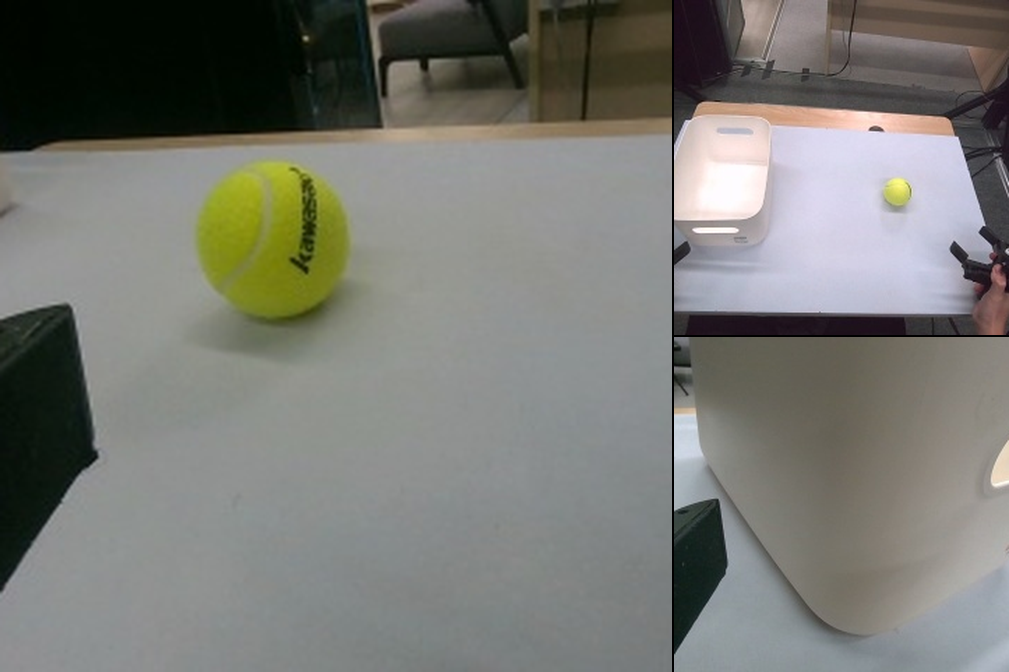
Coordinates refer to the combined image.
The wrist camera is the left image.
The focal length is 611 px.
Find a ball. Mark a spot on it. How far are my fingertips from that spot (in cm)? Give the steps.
Where the fingertips would meet: pixel (391, 371), depth ≈ 11.2 cm
Ball: pixel (273, 238), depth ≈ 23.6 cm
Forward = object depth − fingertip depth = 23.6 − 11.2 = 12.4 cm
Right of the fingertips ≈ -3.6 cm
Down from the fingertips ≈ -4.4 cm
Distance = √(forward² + right² + down²) = √(12.4² + (-3.6)² + (-4.4)²) = 13.6 cm
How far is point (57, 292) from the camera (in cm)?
34.7
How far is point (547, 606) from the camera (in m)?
0.144
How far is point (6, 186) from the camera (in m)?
0.490
